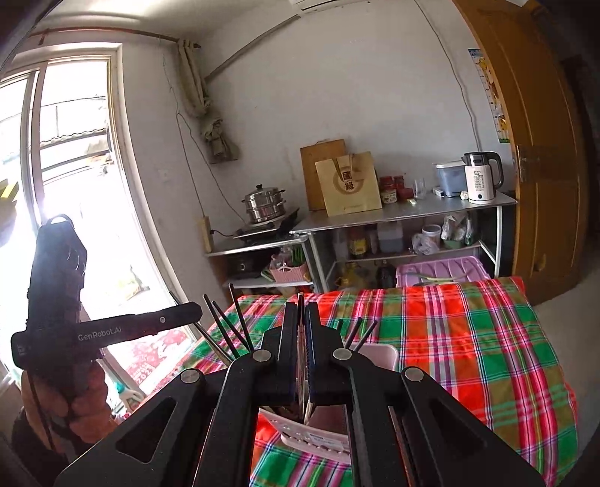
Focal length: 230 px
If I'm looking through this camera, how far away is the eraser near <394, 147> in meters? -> eraser not found
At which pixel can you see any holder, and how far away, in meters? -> <381, 355>, 0.215 m
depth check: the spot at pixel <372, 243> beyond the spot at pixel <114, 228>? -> no
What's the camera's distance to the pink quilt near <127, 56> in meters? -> can't see any pink quilt
